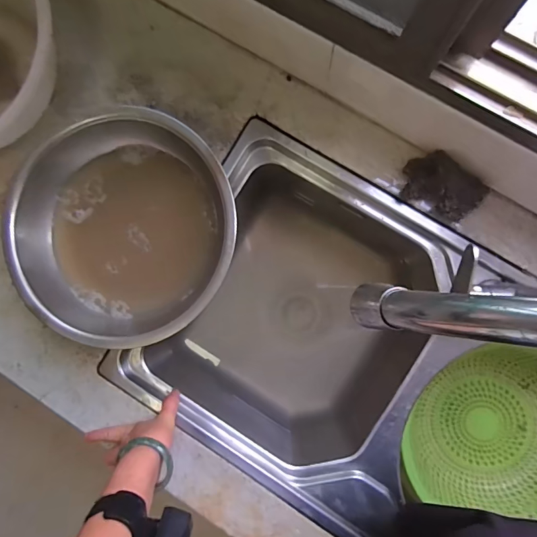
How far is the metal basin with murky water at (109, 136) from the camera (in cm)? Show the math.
Edges: (118, 107), (118, 349)
Physical size ≈ 32.5 cm
Apparent size = 349 − 107 = 242 px
Focal length ≈ 400 px
Distance from the camera = focal length × physical size / apparent size = 400 × 32.5 / 242 = 53.7 cm
